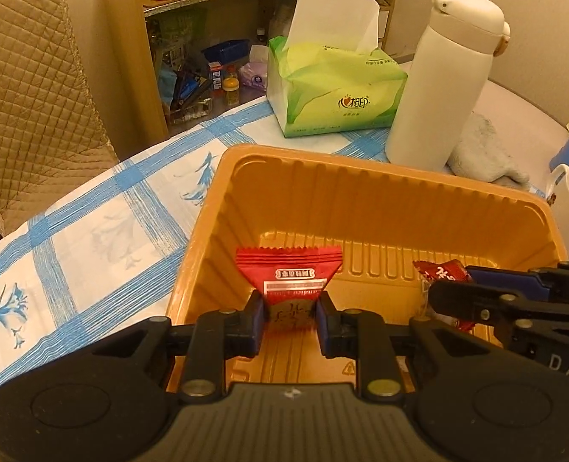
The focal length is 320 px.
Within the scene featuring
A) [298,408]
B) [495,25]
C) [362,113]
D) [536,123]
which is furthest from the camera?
[536,123]

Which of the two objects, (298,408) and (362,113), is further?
(362,113)

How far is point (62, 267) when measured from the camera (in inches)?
8.81

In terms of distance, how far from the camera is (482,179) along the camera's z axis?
271 millimetres

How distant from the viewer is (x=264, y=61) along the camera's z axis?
0.874 m

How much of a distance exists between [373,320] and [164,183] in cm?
24.2

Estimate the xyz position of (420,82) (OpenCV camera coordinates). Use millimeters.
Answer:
(115, -125, 229)

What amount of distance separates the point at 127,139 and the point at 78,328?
41.19 inches

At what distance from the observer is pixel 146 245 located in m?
0.243

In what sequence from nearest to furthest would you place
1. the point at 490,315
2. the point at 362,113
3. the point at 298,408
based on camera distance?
the point at 298,408 → the point at 490,315 → the point at 362,113

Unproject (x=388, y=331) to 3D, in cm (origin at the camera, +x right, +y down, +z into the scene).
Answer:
(3.2, 3.2, 9.2)

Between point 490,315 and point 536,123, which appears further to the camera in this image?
point 536,123

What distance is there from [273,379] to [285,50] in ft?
0.952

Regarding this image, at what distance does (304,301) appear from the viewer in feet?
0.455

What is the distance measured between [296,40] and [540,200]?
0.889 feet

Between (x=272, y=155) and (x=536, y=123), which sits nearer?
(x=272, y=155)

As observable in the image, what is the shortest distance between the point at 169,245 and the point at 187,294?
101mm

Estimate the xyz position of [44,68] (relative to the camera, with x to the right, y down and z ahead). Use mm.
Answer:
(-601, -396, 536)

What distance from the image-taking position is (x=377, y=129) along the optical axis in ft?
1.104

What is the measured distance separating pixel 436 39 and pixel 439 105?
2.34 inches

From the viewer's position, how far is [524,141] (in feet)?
1.210

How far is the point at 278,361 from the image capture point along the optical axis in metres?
0.197

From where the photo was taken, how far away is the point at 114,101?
36.77 inches
